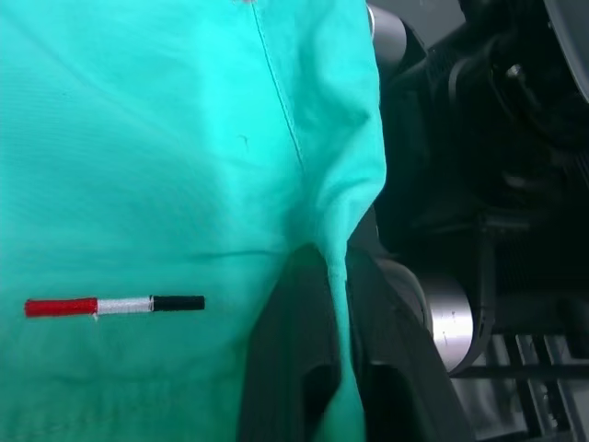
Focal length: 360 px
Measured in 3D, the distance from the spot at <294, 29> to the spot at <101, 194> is 8cm.
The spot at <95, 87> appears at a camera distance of 10cm.
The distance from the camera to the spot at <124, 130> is 10cm.
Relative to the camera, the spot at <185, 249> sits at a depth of 9cm.
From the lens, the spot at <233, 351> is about 9cm away.
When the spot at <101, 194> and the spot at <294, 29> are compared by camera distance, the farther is the spot at <294, 29>.
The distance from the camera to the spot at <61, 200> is 9cm.
